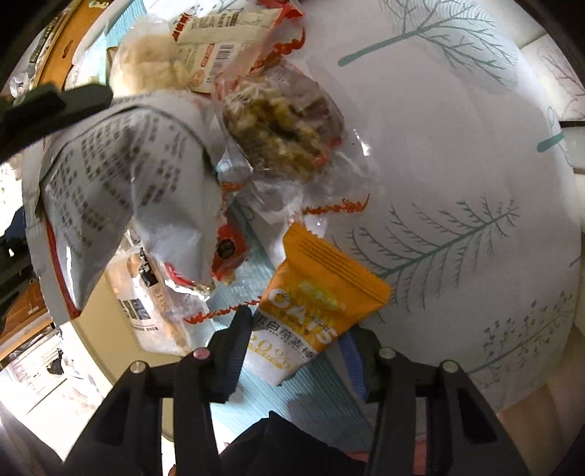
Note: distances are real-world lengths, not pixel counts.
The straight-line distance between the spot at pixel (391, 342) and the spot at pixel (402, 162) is 0.106 m.
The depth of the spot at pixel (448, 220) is 0.092 m.
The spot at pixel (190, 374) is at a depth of 0.064 m.
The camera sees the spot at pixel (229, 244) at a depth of 0.116 m.
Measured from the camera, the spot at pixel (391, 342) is 0.125 m away.
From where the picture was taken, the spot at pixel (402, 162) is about 0.090 m away.
